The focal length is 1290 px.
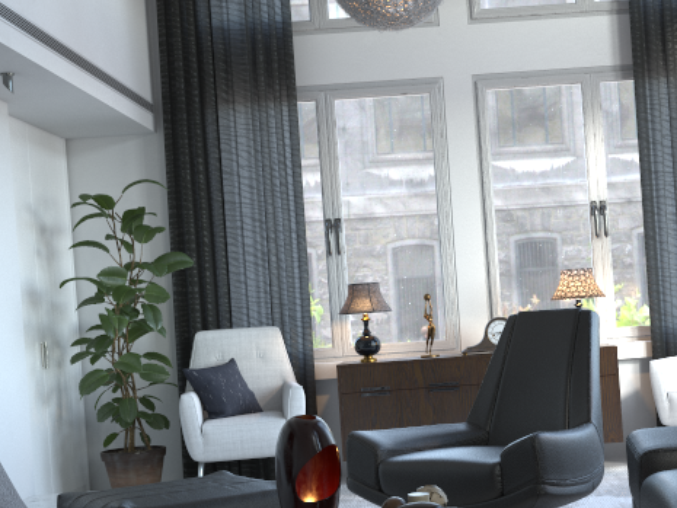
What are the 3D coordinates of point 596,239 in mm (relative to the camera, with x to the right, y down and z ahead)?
(1372, -80, 6796)

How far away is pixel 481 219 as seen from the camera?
6.87 metres

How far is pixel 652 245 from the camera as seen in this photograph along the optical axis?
21.8ft

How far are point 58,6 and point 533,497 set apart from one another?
2.93 m

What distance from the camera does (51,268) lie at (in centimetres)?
669

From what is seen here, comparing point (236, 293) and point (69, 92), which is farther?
point (236, 293)

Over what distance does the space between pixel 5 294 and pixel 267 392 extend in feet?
4.98

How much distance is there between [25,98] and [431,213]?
7.19 feet

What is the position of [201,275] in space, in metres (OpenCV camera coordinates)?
(-0.71, 0.12, 6.88)

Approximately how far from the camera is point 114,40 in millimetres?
6312

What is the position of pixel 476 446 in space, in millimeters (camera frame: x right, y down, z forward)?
(489, 682, 4528)

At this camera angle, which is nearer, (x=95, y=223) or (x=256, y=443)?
(x=256, y=443)

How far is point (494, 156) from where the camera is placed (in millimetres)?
6895

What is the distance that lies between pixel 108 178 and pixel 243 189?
0.76m

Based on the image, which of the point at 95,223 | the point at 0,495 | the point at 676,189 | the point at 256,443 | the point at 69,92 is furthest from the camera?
the point at 95,223

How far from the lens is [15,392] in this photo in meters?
5.70

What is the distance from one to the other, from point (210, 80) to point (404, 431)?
9.71 feet

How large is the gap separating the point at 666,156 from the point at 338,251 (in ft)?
5.89

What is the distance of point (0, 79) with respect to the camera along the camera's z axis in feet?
17.7

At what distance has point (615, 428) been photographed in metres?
6.27

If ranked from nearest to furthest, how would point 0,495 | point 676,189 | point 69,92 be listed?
point 0,495, point 69,92, point 676,189

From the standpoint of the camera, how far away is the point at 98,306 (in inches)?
277

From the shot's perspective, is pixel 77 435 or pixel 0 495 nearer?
pixel 0 495
